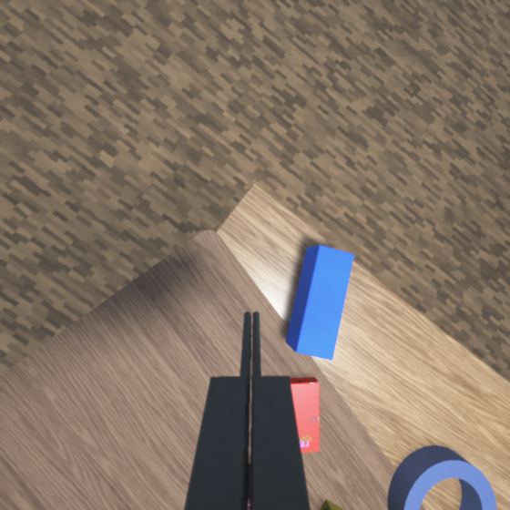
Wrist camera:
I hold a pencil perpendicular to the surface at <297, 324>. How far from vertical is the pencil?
roughly 89 deg

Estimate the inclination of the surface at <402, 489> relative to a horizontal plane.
roughly 90 deg

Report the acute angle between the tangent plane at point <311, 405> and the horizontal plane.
roughly 0 deg

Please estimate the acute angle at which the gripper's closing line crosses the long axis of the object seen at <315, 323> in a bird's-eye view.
roughly 75 deg

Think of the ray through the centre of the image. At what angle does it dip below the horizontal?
roughly 81 deg

